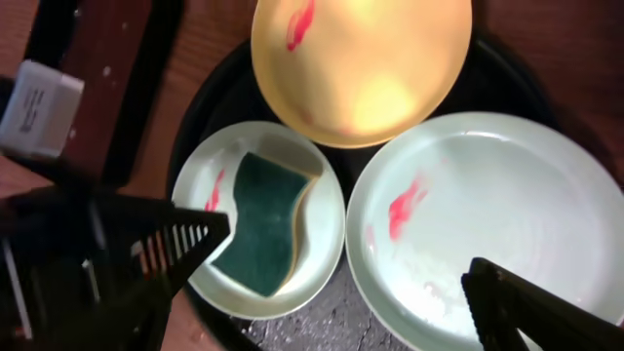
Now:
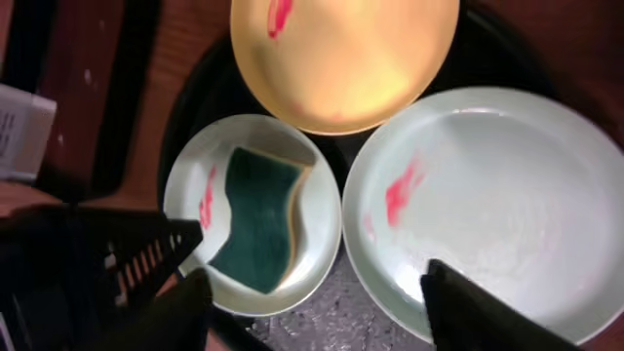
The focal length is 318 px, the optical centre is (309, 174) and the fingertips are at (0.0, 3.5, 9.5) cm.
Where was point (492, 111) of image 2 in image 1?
[496, 136]
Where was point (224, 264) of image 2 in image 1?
[227, 265]
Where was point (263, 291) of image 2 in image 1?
[263, 294]
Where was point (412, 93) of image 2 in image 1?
[421, 113]
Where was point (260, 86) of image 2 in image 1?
[274, 94]
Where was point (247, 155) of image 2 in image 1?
[257, 161]
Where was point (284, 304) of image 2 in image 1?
[281, 309]
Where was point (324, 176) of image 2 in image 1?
[331, 187]
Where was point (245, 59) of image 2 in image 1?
[261, 67]
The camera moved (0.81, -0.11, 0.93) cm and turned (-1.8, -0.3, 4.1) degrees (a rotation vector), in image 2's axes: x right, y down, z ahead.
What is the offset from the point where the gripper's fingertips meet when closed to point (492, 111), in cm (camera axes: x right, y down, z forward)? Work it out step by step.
Same point in image 1: (496, 136)
Lens distortion: small
Corrected for the turn = (496, 136) rotated by (1.8, 0.3, -4.1) degrees = (496, 112)
Parallax in x = 496 − 492 = 4 px, too small to triangulate
Depth by eye ≈ 22.2 cm
Right of the camera ≈ 13.0 cm
Down from the camera ≈ -4.4 cm
From the fingertips = (right, down, depth) − fingertips = (13.0, -4.4, 22.2) − (0.0, 3.5, 9.5) = (13.0, -7.9, 12.7) cm
Between the fingers? no
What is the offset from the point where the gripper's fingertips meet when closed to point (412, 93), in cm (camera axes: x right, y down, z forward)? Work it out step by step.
Same point in image 1: (421, 113)
Lens distortion: small
Corrected for the turn = (421, 113) rotated by (1.8, 0.3, -4.1) degrees = (419, 94)
Parallax in x = 419 − 412 = 7 px, too small to triangulate
Depth by eye ≈ 24.2 cm
Right of the camera ≈ 8.0 cm
Down from the camera ≈ -6.2 cm
From the fingertips = (right, down, depth) − fingertips = (8.0, -6.2, 24.2) − (0.0, 3.5, 9.5) = (8.0, -9.7, 14.7) cm
Between the fingers? no
